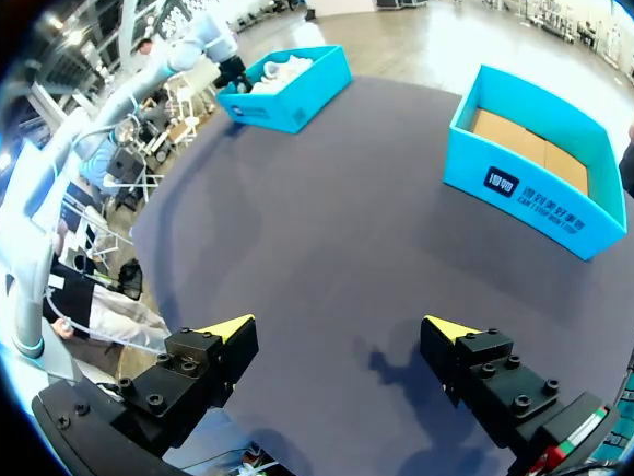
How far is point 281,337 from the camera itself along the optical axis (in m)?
0.389

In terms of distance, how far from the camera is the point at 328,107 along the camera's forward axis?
603 millimetres

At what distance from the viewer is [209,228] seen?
0.573 meters

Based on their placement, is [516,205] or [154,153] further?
[154,153]

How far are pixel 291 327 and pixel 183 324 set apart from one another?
1.048 feet

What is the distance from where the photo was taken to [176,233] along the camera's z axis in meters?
0.632

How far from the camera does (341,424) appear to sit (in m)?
0.290

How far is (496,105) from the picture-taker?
366 millimetres

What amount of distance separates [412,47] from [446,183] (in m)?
3.024

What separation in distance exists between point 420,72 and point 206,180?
2.326 m

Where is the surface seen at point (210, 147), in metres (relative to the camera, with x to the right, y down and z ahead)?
(-0.415, -0.342, 0.766)

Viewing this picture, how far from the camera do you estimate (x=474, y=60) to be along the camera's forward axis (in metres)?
1.605

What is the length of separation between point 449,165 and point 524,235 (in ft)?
0.638

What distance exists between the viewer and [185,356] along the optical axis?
0.220ft

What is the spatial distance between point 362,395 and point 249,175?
1.873ft

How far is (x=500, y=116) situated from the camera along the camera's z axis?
0.382 meters

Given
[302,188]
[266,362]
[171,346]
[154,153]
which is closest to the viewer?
[171,346]

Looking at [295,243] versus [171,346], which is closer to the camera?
[171,346]

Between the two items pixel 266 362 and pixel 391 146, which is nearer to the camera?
pixel 266 362

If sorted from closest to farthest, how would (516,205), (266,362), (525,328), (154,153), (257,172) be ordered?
(525,328)
(516,205)
(266,362)
(257,172)
(154,153)

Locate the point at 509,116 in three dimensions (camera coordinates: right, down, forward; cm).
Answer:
(46.9, -30.6, 35.8)

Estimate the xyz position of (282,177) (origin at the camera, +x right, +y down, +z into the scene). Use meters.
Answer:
(-0.085, -0.145, 0.542)

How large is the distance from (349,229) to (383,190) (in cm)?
10.3
